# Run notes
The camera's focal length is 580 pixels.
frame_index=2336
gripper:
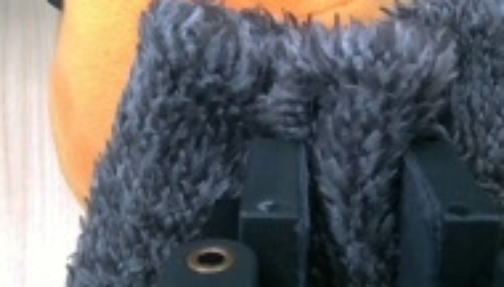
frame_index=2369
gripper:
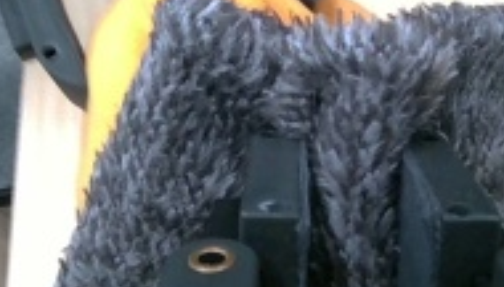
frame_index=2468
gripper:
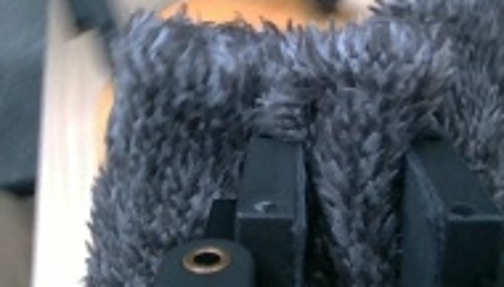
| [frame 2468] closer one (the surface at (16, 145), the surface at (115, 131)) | surface at (115, 131) |
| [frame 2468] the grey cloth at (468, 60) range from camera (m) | 0.096 |
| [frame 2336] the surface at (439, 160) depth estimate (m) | 0.085 |
